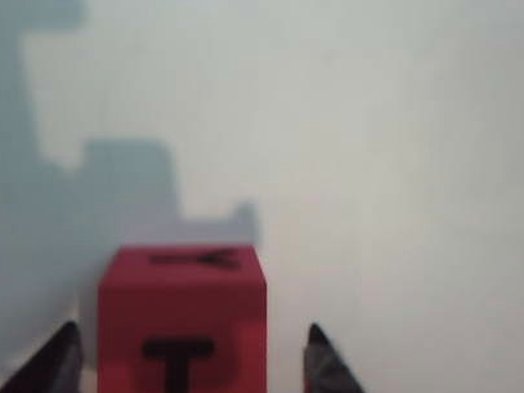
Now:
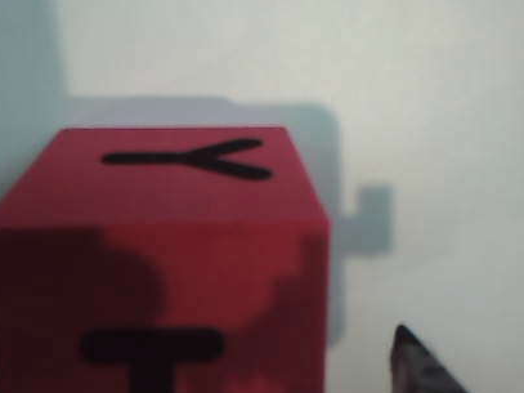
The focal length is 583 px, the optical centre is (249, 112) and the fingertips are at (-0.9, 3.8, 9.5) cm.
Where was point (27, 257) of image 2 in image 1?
[124, 303]
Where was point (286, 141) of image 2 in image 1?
[252, 251]
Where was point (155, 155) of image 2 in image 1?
[178, 258]
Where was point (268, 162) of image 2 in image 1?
[241, 261]
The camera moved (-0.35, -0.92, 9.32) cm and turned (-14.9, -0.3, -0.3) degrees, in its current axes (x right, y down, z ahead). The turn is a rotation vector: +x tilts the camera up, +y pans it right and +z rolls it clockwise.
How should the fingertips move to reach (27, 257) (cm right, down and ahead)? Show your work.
Match in image 1: (124, 303)
Lens distortion: small
Corrected for the turn = (124, 303) rotated by (14.9, 0.3, 0.3) degrees = (133, 144)
Shift in y = 144 - 257 = -113 px
Pixels from centre = 144 - 112 = 32 px
Depth = (focal length · move down - pixels from centre · move ahead) / shift = (583 · (-0.92) - 32 · 9.32) / (-113) = (-536.36 - 298.24) / (-113) = -834.6 / (-113) = 7.4 cm
Right of the camera = (x - centre x) · depth / focal length = (27 - 249) · 7.4 / 583 = -2.8 cm
Down from the camera = (y - centre y) · depth / focal length = (257 - 112) · 7.4 / 583 = 1.8 cm
Offset = (right, down, depth) - fingertips = (-2.8, 1.8, 7.4) - (-0.9, 3.8, 9.5) = (-1.9, -2.0, -2.1) cm
Between the fingers? no
